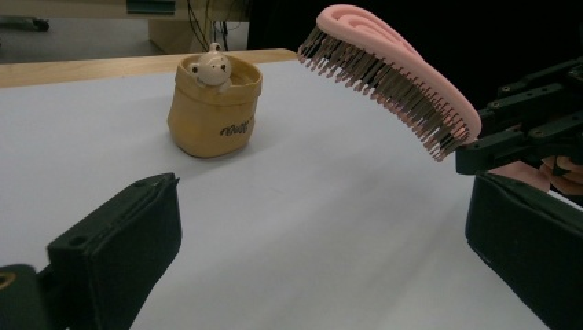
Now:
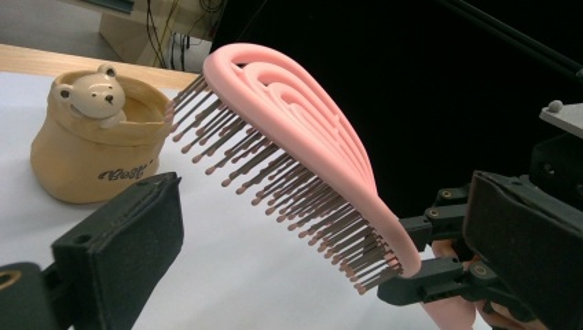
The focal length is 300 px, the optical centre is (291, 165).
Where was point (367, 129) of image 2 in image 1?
hidden
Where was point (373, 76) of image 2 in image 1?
[419, 14]
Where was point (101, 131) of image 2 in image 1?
[218, 95]
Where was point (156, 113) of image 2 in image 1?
[245, 79]
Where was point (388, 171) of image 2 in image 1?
hidden
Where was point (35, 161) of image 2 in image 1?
[173, 130]
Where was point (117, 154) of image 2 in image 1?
[230, 113]
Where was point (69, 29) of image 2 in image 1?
[126, 43]
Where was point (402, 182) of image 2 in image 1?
hidden
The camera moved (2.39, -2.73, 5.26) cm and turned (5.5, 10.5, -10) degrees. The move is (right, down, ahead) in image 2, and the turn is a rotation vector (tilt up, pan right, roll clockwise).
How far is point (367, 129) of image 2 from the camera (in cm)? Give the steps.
Same point in image 1: hidden, so can't triangulate
Depth by eye ≈ 121.8 cm
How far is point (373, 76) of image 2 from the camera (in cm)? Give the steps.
Same point in image 1: (419, 14)
Lens distortion: small
Without the rotation = (419, 14) rotated by (-5.5, -10.5, 10) degrees = (374, 74)
Disparity in y = 74 - 76 = -2 px, too small to triangulate
Depth by eye ≈ 117.5 cm
